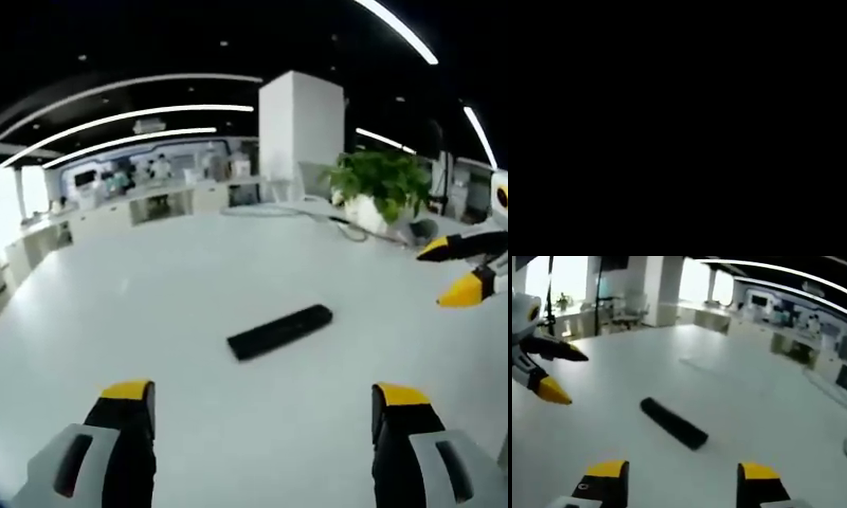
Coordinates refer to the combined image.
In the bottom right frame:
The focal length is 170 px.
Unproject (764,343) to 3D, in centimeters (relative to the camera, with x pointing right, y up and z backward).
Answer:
(132.7, 60.2, -234.9)

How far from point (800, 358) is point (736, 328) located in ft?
4.309

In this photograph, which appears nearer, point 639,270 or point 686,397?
point 686,397

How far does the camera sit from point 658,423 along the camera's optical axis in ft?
1.009

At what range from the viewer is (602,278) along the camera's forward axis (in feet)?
4.977

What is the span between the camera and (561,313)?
5.716ft

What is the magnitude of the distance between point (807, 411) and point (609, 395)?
544mm

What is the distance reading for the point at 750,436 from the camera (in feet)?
0.984

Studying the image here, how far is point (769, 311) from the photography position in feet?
11.542

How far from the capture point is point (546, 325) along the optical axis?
68.4 centimetres

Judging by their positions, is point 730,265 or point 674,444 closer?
point 674,444

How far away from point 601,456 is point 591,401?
0.495 ft

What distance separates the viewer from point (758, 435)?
30.3cm

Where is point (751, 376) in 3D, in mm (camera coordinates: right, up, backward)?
(249, 18, -544)

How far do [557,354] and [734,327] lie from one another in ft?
9.381

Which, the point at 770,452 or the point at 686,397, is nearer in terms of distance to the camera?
the point at 770,452

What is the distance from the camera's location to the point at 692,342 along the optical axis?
0.802 metres
